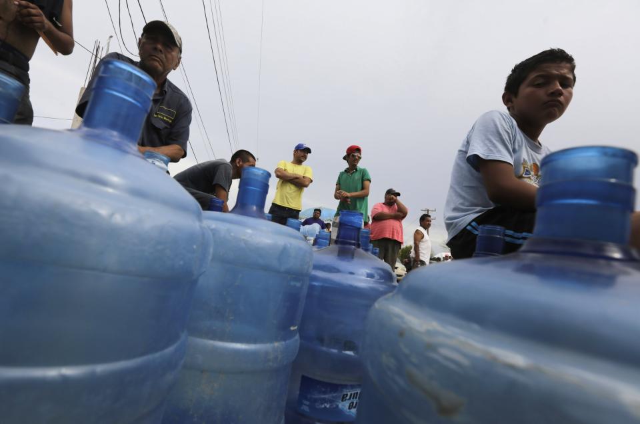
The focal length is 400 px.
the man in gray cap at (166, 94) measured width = 0.49 m
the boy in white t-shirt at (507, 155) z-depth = 1.20 m
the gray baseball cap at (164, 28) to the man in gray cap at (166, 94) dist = 0.29 m
